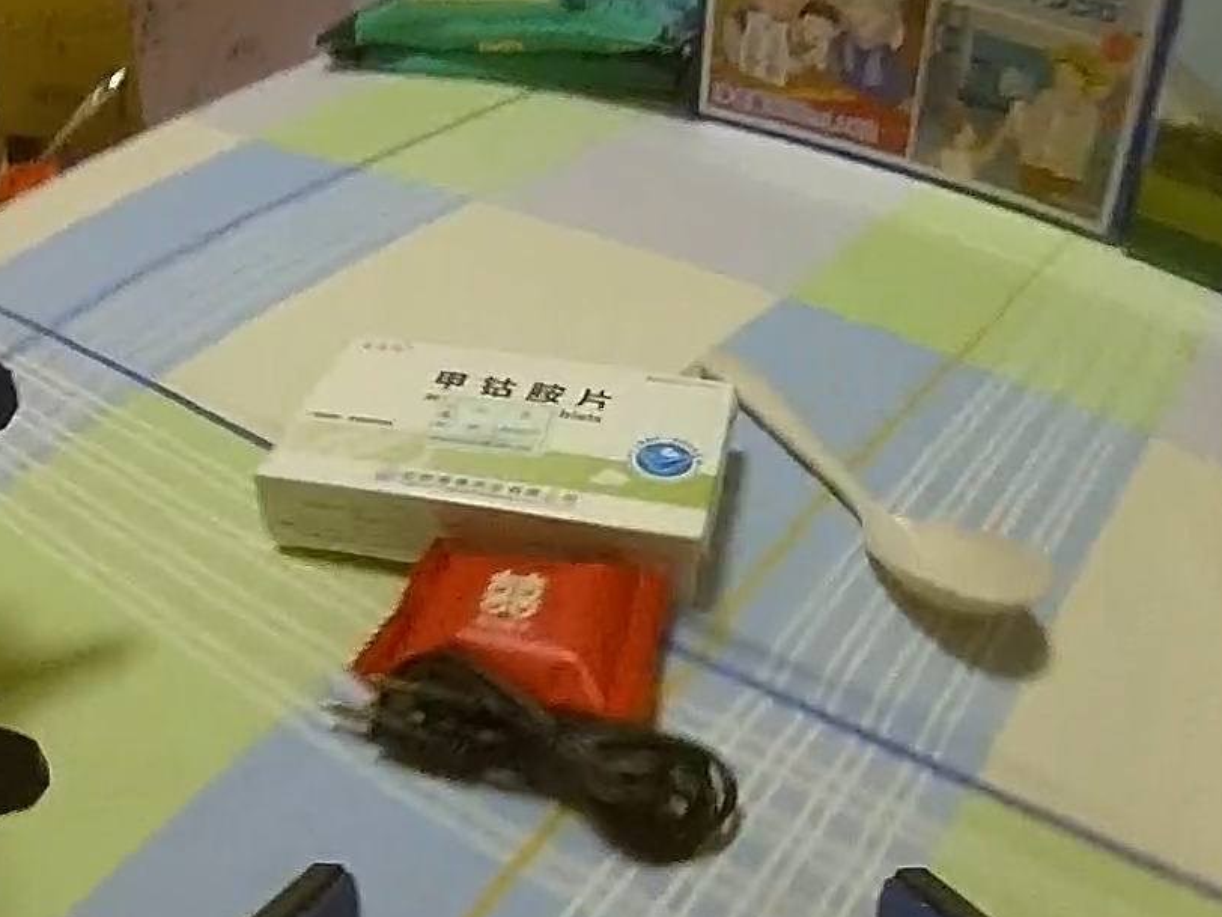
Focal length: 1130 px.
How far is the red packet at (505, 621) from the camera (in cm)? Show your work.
Real size ≈ 6.3 cm
Edge pixels: (397, 604), (663, 647)
Size in the image = √((663 - 397)² + (647 - 604)²) = 269 px
Distance from the camera = focal length · real size / size in the image = 1130 · 6.3 / 269 = 26.5 cm
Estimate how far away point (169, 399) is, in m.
0.342
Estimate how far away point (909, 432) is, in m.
0.337
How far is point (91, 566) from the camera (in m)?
0.286
